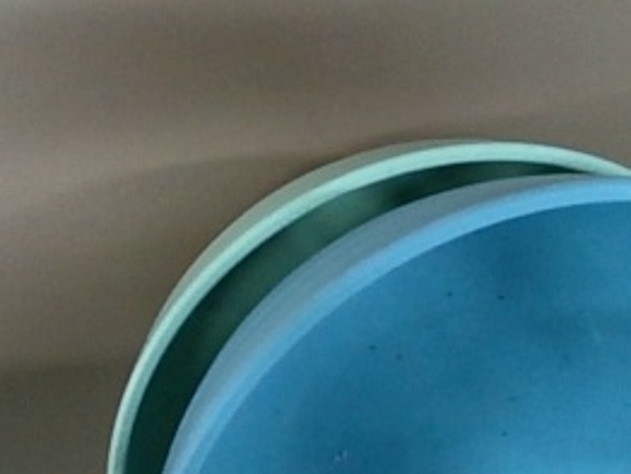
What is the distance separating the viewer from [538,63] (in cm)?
22.2

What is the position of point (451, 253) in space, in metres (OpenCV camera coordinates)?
(0.025, 0.003, 0.179)

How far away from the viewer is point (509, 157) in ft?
0.654

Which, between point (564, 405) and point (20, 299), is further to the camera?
point (20, 299)

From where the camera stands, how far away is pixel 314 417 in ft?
0.602

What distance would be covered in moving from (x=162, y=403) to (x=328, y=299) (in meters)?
0.076

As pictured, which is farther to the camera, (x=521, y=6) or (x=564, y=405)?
(x=521, y=6)

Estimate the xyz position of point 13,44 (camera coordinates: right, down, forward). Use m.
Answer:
(-0.065, -0.042, 0.194)

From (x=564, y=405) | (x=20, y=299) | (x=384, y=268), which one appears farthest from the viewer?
(x=20, y=299)

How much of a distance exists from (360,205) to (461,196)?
0.048 m

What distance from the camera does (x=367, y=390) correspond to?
18.6 centimetres

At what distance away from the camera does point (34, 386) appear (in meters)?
0.222

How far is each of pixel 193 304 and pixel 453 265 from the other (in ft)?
0.177

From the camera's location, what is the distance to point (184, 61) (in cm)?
20.4

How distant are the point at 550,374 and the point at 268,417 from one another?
0.057 meters

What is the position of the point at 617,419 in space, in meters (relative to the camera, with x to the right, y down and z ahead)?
(0.059, 0.036, 0.193)

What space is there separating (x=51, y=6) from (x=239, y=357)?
0.319 feet

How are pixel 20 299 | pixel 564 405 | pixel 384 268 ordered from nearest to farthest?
pixel 384 268, pixel 564 405, pixel 20 299

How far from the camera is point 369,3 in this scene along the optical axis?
0.209 m

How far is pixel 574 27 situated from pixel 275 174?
77mm

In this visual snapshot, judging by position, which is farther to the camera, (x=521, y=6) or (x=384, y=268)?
(x=521, y=6)

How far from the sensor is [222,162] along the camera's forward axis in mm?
214

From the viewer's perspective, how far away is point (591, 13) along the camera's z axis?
0.221 m
